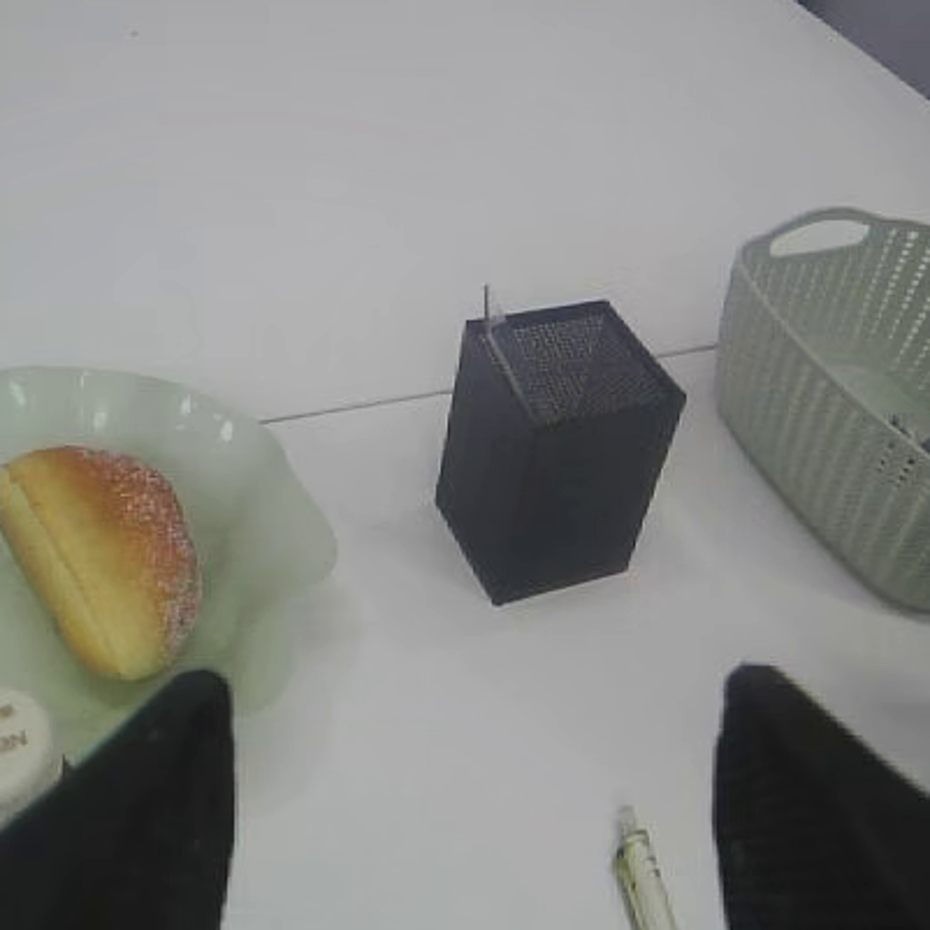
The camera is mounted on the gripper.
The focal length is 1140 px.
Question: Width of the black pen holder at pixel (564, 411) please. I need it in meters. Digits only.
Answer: 0.094

